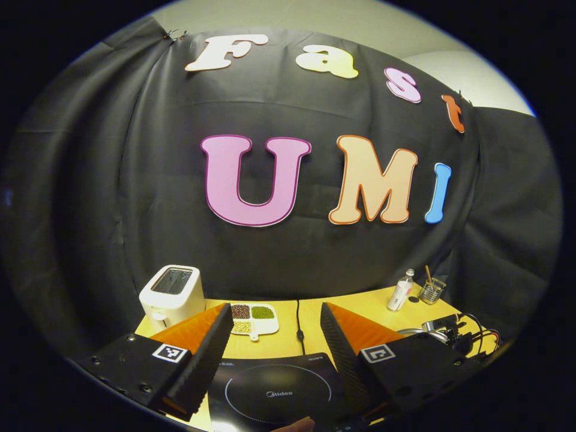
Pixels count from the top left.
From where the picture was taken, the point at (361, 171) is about 53.5 cm away.
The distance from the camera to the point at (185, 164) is 47.9 cm.
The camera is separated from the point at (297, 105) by 47.8 cm.
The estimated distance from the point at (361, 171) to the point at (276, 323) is 56.4 cm.
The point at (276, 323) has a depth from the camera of 47.0 cm.
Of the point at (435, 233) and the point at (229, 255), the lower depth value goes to the point at (229, 255).
